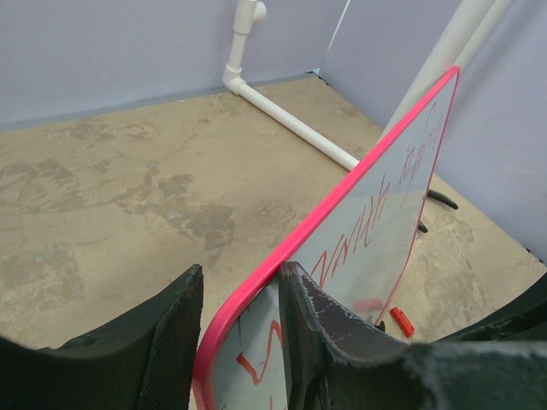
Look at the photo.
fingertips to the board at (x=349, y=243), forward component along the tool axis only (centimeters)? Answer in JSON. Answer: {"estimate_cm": 5.8}
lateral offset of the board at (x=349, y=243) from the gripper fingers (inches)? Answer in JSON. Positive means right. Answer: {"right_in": 2.4}
